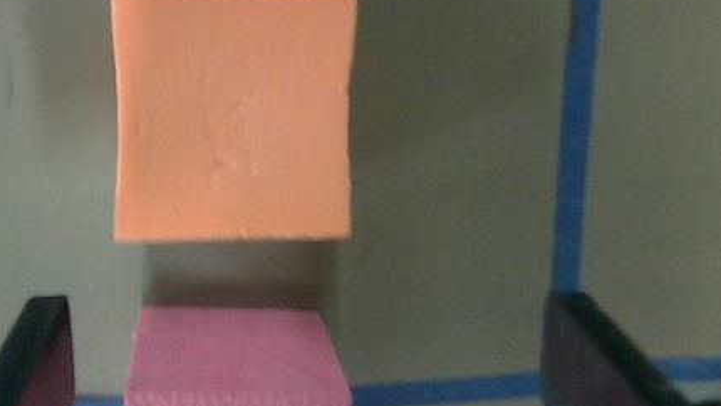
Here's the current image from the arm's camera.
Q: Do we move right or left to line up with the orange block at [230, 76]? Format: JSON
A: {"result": "left"}
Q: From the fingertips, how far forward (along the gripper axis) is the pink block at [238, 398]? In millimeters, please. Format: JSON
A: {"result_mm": 37}
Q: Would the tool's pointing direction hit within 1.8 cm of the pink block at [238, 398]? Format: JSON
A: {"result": false}
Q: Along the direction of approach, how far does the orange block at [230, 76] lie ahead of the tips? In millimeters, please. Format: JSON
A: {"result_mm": 40}
